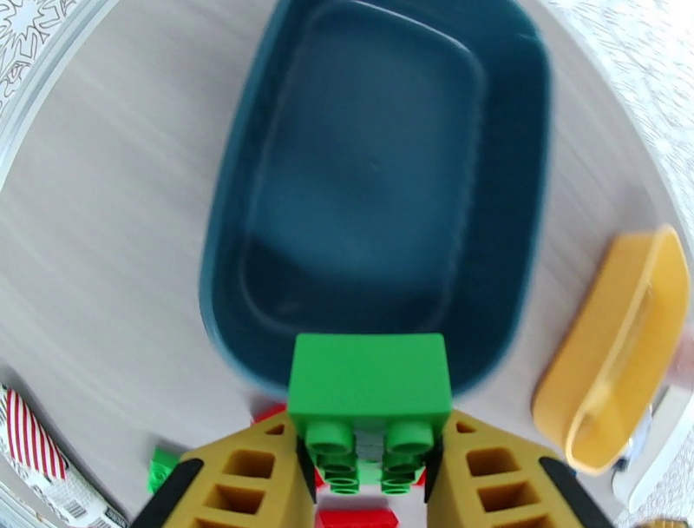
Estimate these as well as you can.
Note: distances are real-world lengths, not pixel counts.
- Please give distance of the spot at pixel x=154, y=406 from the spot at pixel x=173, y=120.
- 17.6cm.
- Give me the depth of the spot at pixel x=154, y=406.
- 18.9cm.
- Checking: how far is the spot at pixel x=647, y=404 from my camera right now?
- 27.5cm.
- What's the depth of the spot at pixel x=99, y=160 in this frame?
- 16.6cm.
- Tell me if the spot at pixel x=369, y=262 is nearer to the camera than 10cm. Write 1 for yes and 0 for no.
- 0
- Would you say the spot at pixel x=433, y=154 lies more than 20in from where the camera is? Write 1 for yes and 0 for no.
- 0
